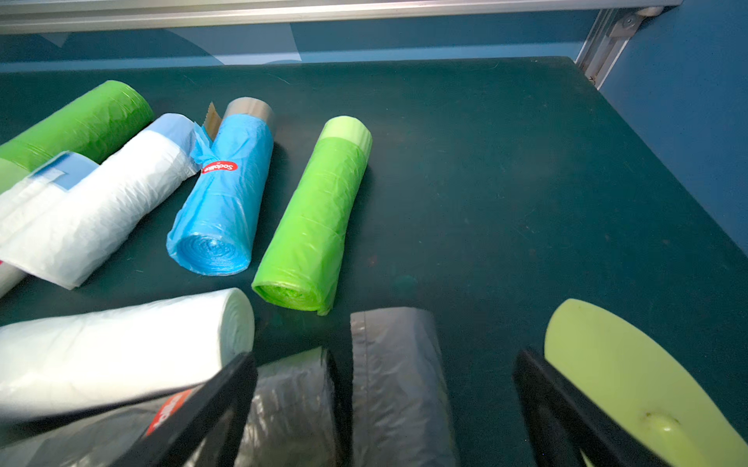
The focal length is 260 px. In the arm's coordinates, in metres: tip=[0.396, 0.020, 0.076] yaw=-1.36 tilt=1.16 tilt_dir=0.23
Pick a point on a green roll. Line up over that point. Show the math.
Green roll: at (294, 283)
Where the gripper would land: (386, 385)
Offset right in the picture: about -0.049 m
Offset up in the picture: about 0.046 m
Picture right, in the arm's axes = (cos(yaw), sin(yaw)) = (cos(-1.36), sin(-1.36)) = (0.209, -0.978)
Picture up, in the arm's axes = (-sin(yaw), cos(yaw)) = (0.978, 0.209)
Move = offset right * picture right + offset up * picture up = -0.049 * (0.209, -0.978) + 0.046 * (0.978, 0.209) = (0.035, 0.058) m
New position = tip + move = (0.396, 0.020) + (0.035, 0.058) = (0.431, 0.078) m
Length of the move = sqrt(0.035^2 + 0.058^2) = 0.068 m
Lined up already (within 0.02 m)? 0.068 >= 0.02, so no
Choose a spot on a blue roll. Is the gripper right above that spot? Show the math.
Blue roll: at (211, 236)
Where the gripper would land: (386, 385)
Offset right in the picture: about -0.107 m
Offset up in the picture: about 0.075 m
Picture right, in the arm's axes = (cos(yaw), sin(yaw)) = (cos(-1.36), sin(-1.36)) = (0.209, -0.978)
Picture up, in the arm's axes = (-sin(yaw), cos(yaw)) = (0.978, 0.209)
Move = offset right * picture right + offset up * picture up = -0.107 * (0.209, -0.978) + 0.075 * (0.978, 0.209) = (0.051, 0.120) m
New position = tip + move = (0.396, 0.020) + (0.051, 0.120) = (0.447, 0.140) m
Length of the move = sqrt(0.051^2 + 0.120^2) = 0.130 m
Lined up (within 0.02 m)? 0.130 >= 0.02, so no
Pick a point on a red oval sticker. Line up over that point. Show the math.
Red oval sticker: at (224, 164)
Where the gripper would land: (386, 385)
Offset right in the picture: about -0.116 m
Offset up in the picture: about 0.130 m
Picture right, in the arm's axes = (cos(yaw), sin(yaw)) = (cos(-1.36), sin(-1.36)) = (0.209, -0.978)
Picture up, in the arm's axes = (-sin(yaw), cos(yaw)) = (0.978, 0.209)
Move = offset right * picture right + offset up * picture up = -0.116 * (0.209, -0.978) + 0.130 * (0.978, 0.209) = (0.103, 0.141) m
New position = tip + move = (0.396, 0.020) + (0.103, 0.141) = (0.499, 0.161) m
Length of the move = sqrt(0.103^2 + 0.141^2) = 0.175 m
Lined up already (within 0.02 m)? 0.175 >= 0.02, so no
